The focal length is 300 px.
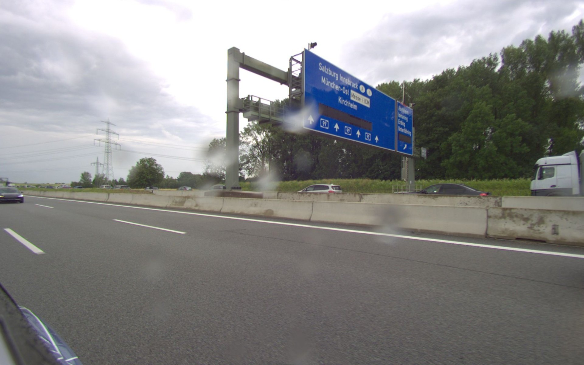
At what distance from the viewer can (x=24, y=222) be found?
12864 millimetres

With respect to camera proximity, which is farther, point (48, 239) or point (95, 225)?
point (95, 225)

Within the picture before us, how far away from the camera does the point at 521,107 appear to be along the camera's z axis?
187 ft

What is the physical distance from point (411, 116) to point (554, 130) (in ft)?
135

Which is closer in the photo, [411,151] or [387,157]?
[411,151]

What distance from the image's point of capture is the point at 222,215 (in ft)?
50.7

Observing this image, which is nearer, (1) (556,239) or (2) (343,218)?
(1) (556,239)

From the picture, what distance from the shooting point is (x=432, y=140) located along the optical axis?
7085cm

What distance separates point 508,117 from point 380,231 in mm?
58898

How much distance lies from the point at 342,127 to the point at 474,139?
158 ft

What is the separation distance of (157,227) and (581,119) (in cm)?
8595

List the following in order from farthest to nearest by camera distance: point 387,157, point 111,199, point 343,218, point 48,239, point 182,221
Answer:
point 387,157 > point 111,199 > point 182,221 > point 343,218 > point 48,239

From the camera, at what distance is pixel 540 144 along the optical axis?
217ft

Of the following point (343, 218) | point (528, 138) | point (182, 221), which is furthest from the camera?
point (528, 138)

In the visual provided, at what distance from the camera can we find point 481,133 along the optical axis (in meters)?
58.9

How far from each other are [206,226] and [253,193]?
6.57 metres

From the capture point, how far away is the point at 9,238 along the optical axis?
8922mm

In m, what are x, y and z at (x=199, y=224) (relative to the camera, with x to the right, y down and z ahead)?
(-3.40, 1.60, 11.69)

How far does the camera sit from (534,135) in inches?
2266

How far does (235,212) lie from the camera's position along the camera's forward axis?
15.3 m

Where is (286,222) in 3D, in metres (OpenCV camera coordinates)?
(-0.02, 1.60, 12.09)

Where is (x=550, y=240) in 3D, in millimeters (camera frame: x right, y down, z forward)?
(3741, 812, 4311)

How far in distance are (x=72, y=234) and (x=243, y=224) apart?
18.1ft
